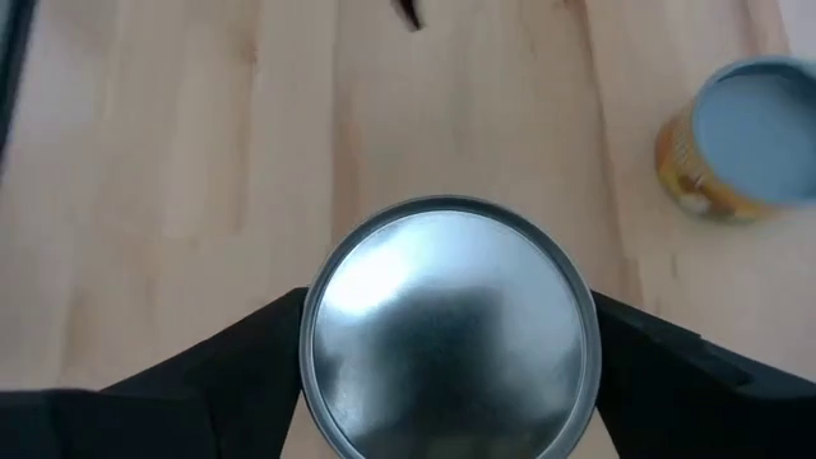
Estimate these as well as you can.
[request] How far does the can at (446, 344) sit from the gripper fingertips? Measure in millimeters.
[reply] 14
